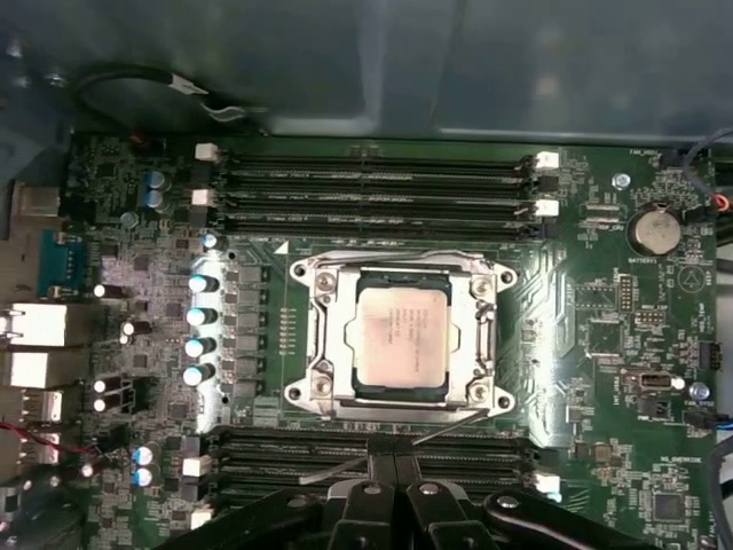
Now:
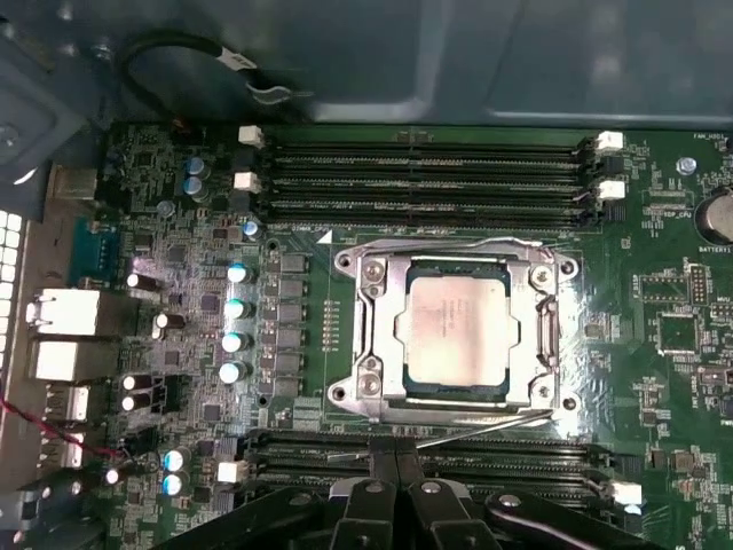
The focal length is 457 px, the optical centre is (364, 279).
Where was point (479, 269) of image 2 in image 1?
[424, 279]
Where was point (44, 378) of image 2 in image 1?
[18, 385]
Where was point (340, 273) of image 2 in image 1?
[296, 282]
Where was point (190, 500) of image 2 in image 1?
[161, 489]
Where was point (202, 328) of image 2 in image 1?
[167, 333]
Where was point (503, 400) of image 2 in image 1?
[443, 400]
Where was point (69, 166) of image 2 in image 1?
[31, 183]
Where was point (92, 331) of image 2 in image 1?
[61, 343]
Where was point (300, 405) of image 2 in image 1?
[259, 403]
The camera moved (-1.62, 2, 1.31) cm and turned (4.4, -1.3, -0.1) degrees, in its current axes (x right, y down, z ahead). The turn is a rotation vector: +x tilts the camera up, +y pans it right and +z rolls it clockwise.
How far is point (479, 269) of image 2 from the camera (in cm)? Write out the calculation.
Match in image 1: (424, 279)
Lens distortion: small
With the camera's turn undone = (424, 279) rotated by (-4.4, 1.3, 0.1) degrees = (435, 314)
Parallax in y = 314 - 269 = 45 px
Pixels from centre = 314 - 279 = 35 px
Depth = (focal length · move down - pixels from centre · move ahead) / parallax = (457 · 2 - 35 · 1.31) / 45 = (914 - 45.85) / 45 = 868.15 / 45 = 19.3 cm
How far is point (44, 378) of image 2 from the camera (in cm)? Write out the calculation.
Match in image 1: (18, 385)
Lens distortion: small
With the camera's turn undone = (18, 385) rotated by (-4.4, 1.3, 0.1) degrees = (27, 420)
Parallax in y = 420 - 378 = 42 px
Pixels from centre = 420 - 279 = 141 px
Depth = (focal length · move down - pixels from centre · move ahead) / parallax = (457 · 2 - 141 · 1.31) / 42 = (914 - 184.71) / 42 = 729.29 / 42 = 17.4 cm
